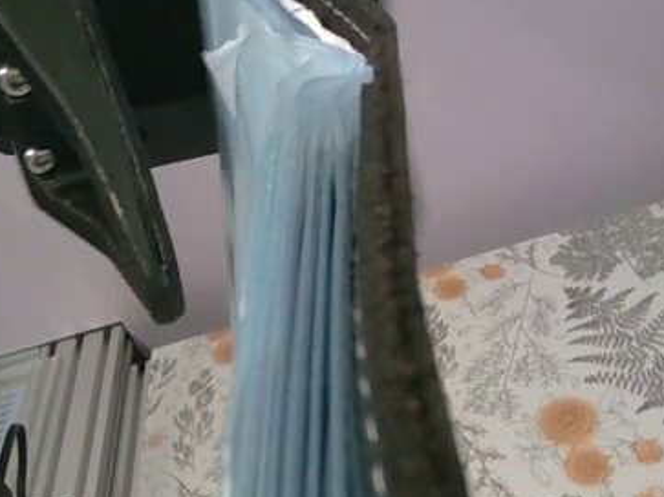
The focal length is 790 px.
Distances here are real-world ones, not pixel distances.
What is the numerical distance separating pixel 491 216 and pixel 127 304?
356 mm

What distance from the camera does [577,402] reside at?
0.549 meters

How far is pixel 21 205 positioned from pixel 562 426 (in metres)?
0.483

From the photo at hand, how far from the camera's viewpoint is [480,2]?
621mm

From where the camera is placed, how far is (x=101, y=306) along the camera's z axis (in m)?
0.756

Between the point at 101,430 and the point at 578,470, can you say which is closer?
the point at 578,470

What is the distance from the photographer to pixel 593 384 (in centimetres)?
55.8

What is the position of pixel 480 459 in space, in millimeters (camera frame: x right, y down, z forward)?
(102, 146, 534)

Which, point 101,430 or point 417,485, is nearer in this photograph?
point 417,485

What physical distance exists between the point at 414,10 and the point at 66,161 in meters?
0.490

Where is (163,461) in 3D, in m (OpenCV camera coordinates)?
(-0.136, 0.171, 0.615)

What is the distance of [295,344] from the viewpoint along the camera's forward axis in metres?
0.062

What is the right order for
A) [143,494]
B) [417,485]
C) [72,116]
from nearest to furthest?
[417,485] < [72,116] < [143,494]

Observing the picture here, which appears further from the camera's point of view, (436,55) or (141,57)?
(436,55)

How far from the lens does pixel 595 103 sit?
67.9 cm

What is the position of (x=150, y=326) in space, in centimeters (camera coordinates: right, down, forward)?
(-17.9, 7.7, 76.8)

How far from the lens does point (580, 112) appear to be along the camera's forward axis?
68.2cm

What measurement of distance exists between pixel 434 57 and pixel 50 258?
38.4cm

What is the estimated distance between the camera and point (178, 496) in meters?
0.582

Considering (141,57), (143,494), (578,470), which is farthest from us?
(143,494)

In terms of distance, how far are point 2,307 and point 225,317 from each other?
215 mm

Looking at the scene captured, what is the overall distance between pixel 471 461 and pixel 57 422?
1.219ft

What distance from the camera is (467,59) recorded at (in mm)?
645
